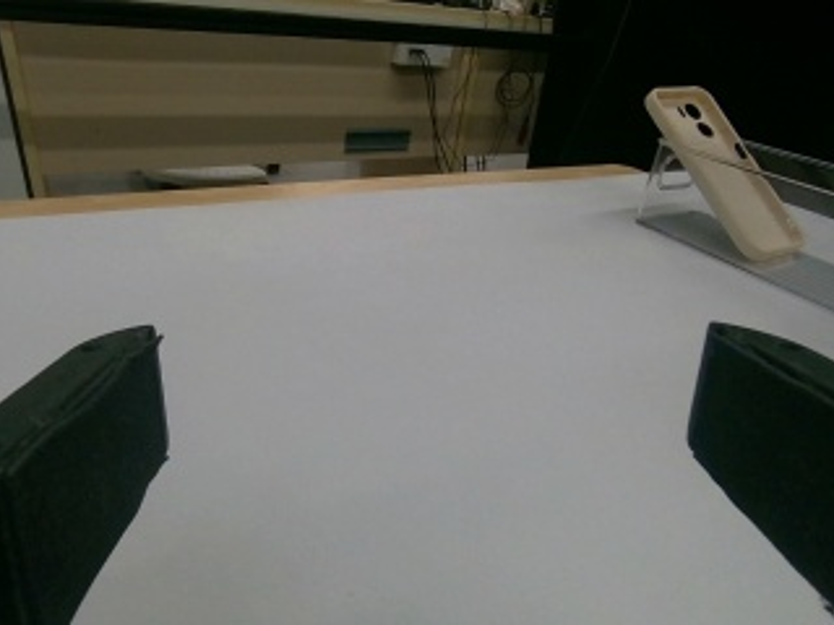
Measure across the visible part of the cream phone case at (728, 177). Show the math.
Physical size ~ 17.3 cm
Edge pixels: (669, 88), (780, 256)
Size in the image = sqrt((780 - 669)**2 + (256 - 88)**2) = 201 px
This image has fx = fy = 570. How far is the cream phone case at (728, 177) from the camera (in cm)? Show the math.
Distance from the camera = focal length * physical size / size in the image = 570 * 17.3 / 201 = 49.1 cm
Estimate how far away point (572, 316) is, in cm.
34.1
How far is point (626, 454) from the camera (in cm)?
24.0
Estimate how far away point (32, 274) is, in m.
0.32
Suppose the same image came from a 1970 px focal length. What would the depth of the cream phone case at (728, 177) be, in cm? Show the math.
Distance from the camera = focal length * physical size / size in the image = 1970 * 17.3 / 201 = 169.6 cm
